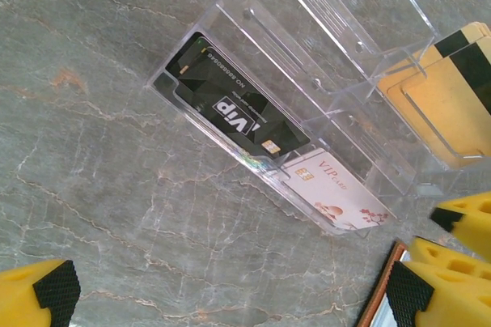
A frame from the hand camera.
Question: pointing at the card located at [213, 86]: required horizontal and vertical move
Answer: Left by 1.2 centimetres / up by 2.8 centimetres

Question: What is the forward (approach-axis) distance from the jaw tips to the card located at [213, 86]?
Answer: 11.9 centimetres

